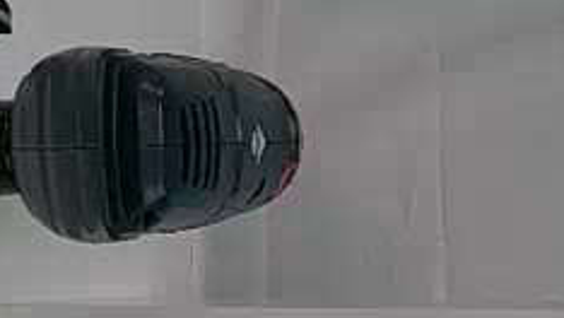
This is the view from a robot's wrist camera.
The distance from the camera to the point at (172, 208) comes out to 11.4 cm.
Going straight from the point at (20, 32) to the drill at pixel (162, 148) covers 28.0 cm.
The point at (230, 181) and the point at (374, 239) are 75.6 cm apart.
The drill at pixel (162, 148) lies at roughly 10.8 cm from the camera.
